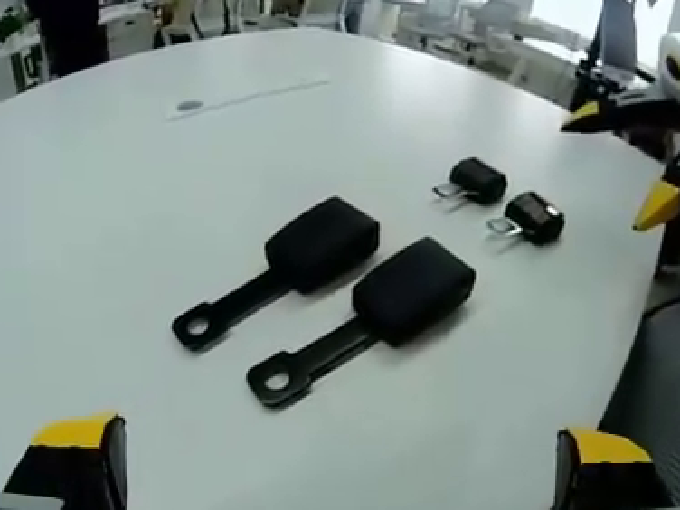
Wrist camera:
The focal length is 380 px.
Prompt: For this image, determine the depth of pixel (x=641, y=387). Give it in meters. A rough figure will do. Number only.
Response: 0.21

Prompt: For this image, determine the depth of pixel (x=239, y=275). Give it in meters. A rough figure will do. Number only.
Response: 0.27

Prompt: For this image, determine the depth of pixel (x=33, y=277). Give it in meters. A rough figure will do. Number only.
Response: 0.24

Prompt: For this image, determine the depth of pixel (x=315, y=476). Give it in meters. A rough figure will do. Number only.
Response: 0.17

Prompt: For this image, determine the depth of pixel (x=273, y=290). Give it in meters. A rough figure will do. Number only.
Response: 0.26

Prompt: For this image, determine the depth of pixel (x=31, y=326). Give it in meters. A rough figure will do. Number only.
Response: 0.21

